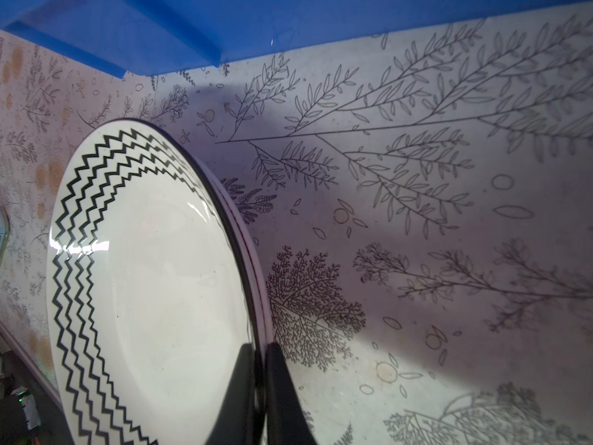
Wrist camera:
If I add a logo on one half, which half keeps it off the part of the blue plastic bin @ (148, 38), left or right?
right

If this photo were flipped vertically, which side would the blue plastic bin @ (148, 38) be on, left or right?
left

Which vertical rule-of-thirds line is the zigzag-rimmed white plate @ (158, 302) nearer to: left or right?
left

